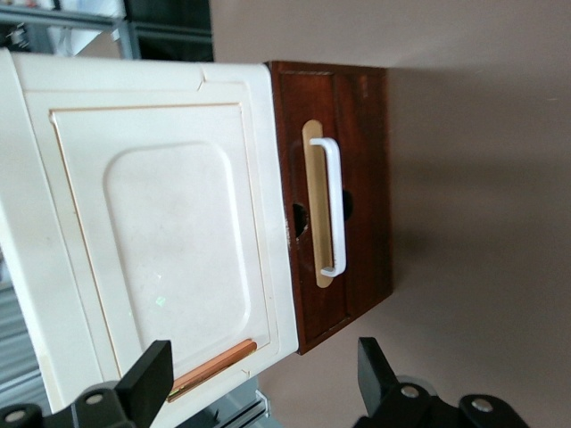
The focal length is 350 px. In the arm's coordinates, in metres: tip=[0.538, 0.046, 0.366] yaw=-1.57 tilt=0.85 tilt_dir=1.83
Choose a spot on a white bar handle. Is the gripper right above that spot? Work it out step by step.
White bar handle: pixel (330, 146)
Where the gripper would land: (512, 185)
Offset right in the picture ≈ -0.147 m
Offset up in the picture ≈ 0.045 m
Picture right, in the arm's axes = (cos(yaw), sin(yaw)) = (cos(-1.57), sin(-1.57)) = (0.001, -1.000)
Picture up, in the arm's axes = (-sin(yaw), cos(yaw)) = (1.000, 0.001)
Move = offset right * picture right + offset up * picture up = -0.147 * (0.001, -1.000) + 0.045 * (1.000, 0.001) = (0.045, 0.147) m
New position = tip + move = (0.538, 0.046) + (0.045, 0.147) = (0.583, 0.193) m
Distance to move = sqrt(0.045^2 + 0.147^2) = 0.154 m
Lined up (within 0.02 m)? 0.154 >= 0.02, so no
